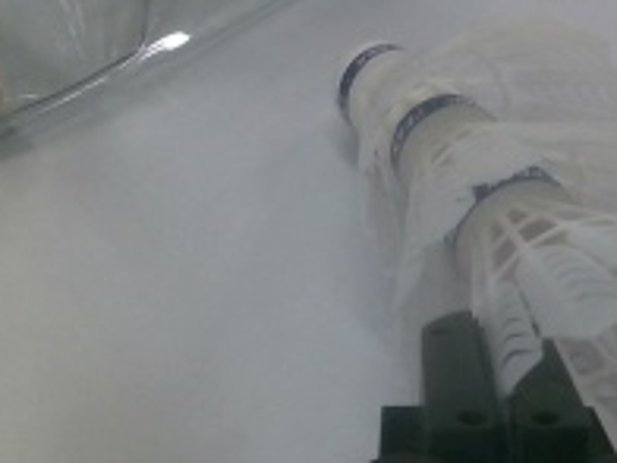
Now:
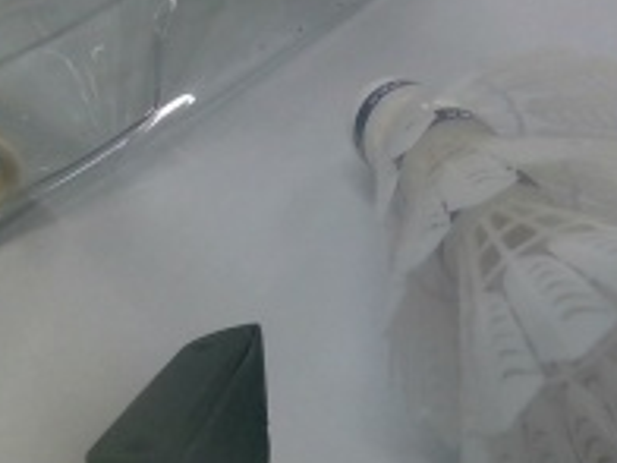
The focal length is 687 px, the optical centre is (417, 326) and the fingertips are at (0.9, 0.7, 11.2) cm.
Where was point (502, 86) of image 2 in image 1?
[489, 56]
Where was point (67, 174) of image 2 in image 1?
[48, 104]
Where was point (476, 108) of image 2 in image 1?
[464, 79]
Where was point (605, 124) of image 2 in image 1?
[589, 101]
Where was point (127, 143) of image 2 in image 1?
[110, 78]
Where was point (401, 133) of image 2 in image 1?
[388, 97]
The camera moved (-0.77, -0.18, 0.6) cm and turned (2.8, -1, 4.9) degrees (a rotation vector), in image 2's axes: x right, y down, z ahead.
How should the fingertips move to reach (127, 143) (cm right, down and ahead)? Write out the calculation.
Match in image 1: (110, 78)
Lens distortion: small, but the shift is too small to rely on once the turn is undone
Depth ≈ 22.9 cm
Right of the camera = (x - centre x) · depth / focal length = (127 - 417) · 22.9 / 687 = -9.7 cm
Down from the camera = (y - centre y) · depth / focal length = (143 - 326) · 22.9 / 687 = -6.1 cm
From the fingertips = (right, down, depth) - fingertips = (-9.7, -6.1, 22.9) - (0.9, 0.7, 11.2) = (-10.6, -6.8, 11.7) cm
If I closed now, would that point be between the fingertips? no
